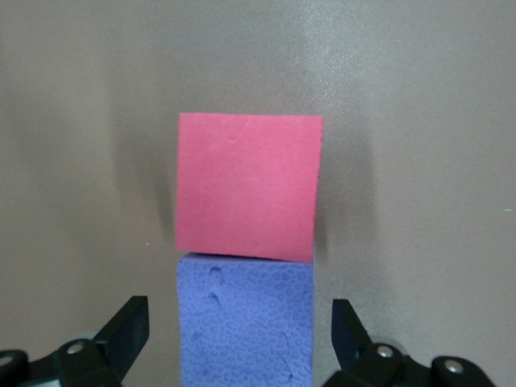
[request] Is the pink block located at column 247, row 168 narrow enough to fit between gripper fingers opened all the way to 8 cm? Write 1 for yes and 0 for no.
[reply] 1
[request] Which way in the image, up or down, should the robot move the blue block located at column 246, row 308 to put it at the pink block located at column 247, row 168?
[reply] Up.
